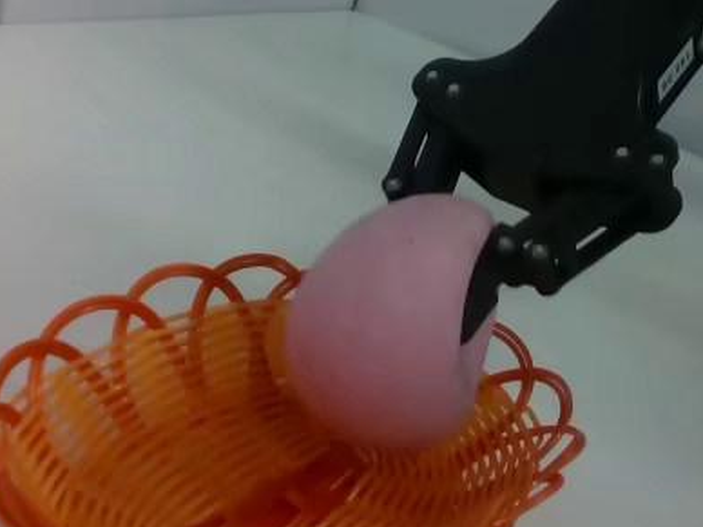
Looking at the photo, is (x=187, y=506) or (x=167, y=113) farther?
(x=167, y=113)

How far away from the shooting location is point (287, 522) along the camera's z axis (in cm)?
29.7

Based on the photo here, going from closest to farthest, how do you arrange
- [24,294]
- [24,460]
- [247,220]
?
[24,460] < [24,294] < [247,220]

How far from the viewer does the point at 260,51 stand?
2.324 ft

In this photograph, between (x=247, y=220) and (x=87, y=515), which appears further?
(x=247, y=220)

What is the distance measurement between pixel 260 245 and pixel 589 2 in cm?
20.9

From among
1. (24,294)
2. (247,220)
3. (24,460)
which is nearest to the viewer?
(24,460)

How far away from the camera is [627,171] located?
0.861 feet

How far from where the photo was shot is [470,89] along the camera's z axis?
288 millimetres

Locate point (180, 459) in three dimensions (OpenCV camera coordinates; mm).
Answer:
(-46, 53, 302)

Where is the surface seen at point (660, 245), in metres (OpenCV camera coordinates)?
(0.172, -0.010, 0.609)

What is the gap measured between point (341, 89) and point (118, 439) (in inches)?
16.63

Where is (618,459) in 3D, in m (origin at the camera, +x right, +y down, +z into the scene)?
(0.096, 0.071, 0.397)

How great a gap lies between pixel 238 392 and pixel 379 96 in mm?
403

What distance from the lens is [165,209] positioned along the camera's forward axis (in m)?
0.47

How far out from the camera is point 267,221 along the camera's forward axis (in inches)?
19.03

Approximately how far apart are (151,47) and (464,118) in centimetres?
40.1

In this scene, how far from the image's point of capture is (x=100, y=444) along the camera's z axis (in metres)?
0.30

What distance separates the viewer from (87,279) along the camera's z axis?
1.310 ft

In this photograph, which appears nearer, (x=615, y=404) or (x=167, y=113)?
(x=615, y=404)

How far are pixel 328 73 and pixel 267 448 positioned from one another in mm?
435

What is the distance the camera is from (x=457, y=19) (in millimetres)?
874

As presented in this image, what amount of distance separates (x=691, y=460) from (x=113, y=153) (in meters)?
0.28
